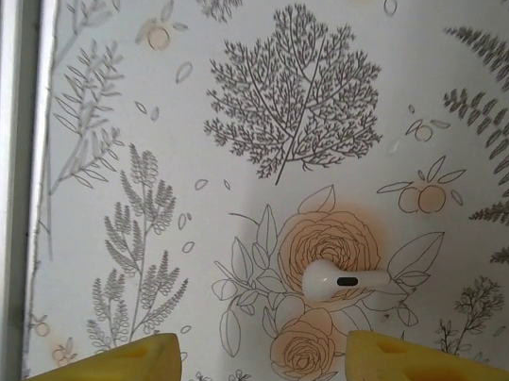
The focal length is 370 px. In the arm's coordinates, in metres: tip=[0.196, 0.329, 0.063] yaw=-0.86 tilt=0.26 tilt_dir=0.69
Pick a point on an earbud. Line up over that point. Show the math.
Earbud: at (324, 279)
Where the gripper would land: (260, 277)
Offset right in the picture ~ 0.022 m
Offset up in the picture ~ 0.003 m
Picture right, in the arm's axes = (cos(yaw), sin(yaw)) = (cos(-0.86), sin(-0.86)) = (0.652, -0.758)
Picture up, in the arm's axes = (-sin(yaw), cos(yaw)) = (0.758, 0.652)
Move = offset right * picture right + offset up * picture up = 0.022 * (0.652, -0.758) + 0.003 * (0.758, 0.652) = (0.017, -0.015) m
Goal = tip + move = (0.196, 0.329) + (0.017, -0.015) = (0.213, 0.314) m
Distance to move = sqrt(0.017**2 + (-0.015)**2) = 0.023 m
Lined up to begin with (within 0.02 m)? 0.023 >= 0.02, so no
